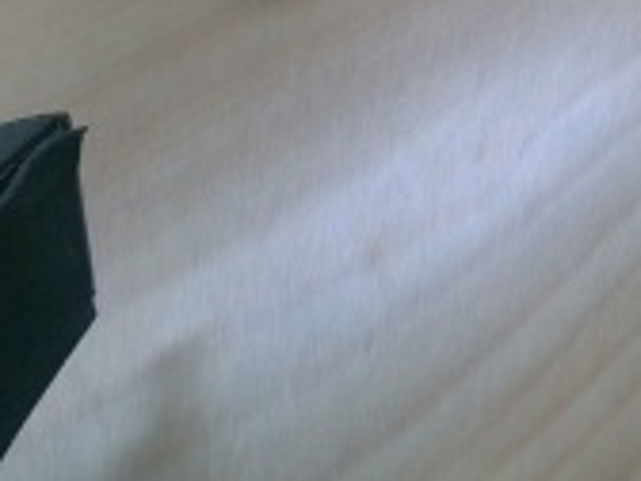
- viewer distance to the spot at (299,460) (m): 0.13
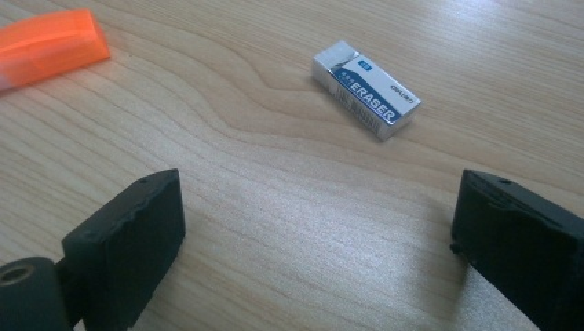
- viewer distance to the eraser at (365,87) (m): 0.11
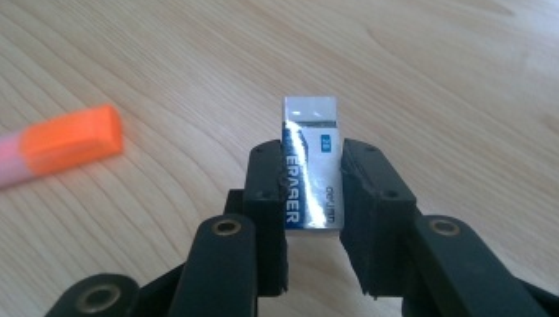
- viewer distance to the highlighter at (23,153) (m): 0.16
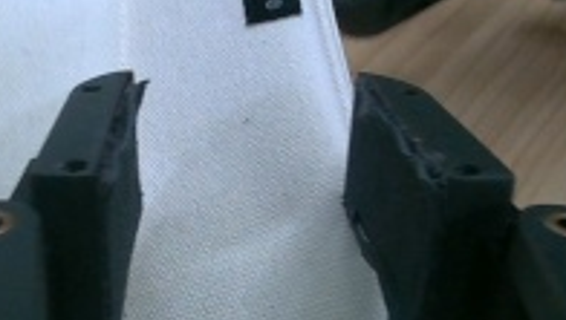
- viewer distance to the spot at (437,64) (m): 0.25
